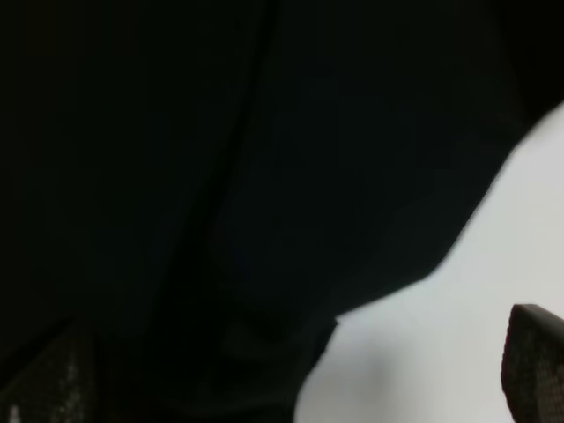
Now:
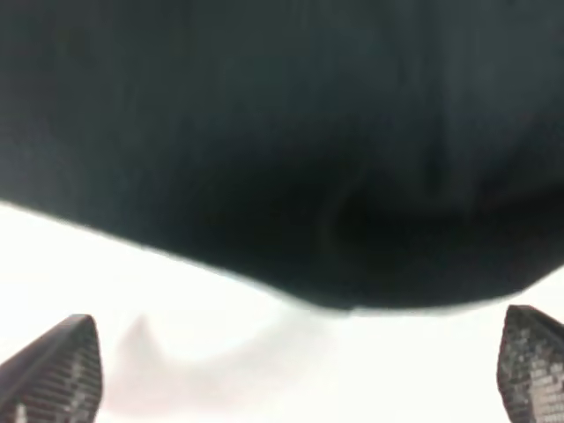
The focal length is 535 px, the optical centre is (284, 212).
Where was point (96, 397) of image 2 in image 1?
on the gripper
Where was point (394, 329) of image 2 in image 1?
out of view
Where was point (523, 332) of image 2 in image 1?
on the gripper
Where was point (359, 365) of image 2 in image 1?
out of view
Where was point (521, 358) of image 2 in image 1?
on the gripper
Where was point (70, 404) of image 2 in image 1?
on the gripper
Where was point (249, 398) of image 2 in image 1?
out of view
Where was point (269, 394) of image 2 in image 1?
out of view
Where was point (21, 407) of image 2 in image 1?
on the gripper
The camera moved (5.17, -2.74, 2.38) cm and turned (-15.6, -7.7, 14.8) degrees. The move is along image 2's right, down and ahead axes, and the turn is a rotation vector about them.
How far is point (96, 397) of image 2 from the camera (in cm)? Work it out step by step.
Match in image 1: it moves with the camera, so can't triangulate
Depth ≈ 11.9 cm
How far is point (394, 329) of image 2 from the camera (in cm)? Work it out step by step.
Match in image 1: out of view, so can't triangulate
Depth ≈ 21.2 cm
